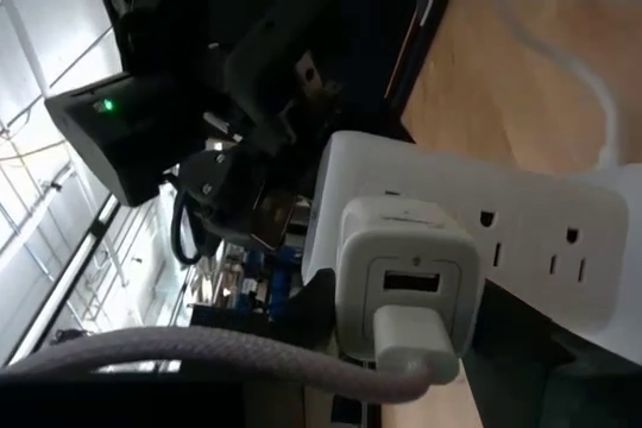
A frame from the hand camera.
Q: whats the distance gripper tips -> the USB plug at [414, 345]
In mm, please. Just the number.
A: 42
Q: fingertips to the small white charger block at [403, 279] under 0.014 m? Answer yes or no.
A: No.
